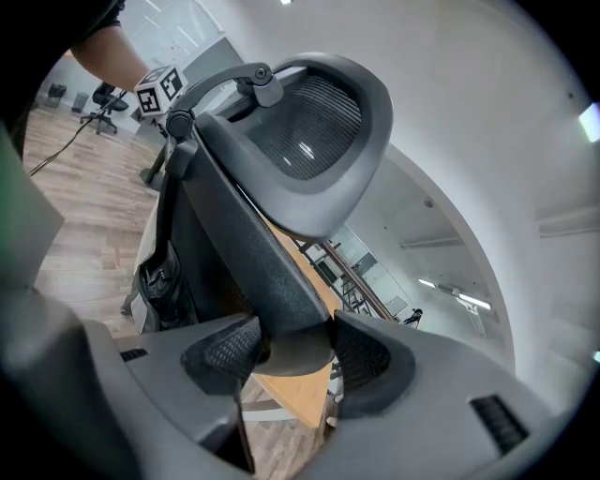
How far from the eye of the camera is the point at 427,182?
1.101 metres

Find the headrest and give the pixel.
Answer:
(308, 112)

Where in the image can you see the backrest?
[245, 245]

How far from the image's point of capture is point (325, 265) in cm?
713.6

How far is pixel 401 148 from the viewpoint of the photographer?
1.135 meters

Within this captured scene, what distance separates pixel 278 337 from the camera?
0.389 feet
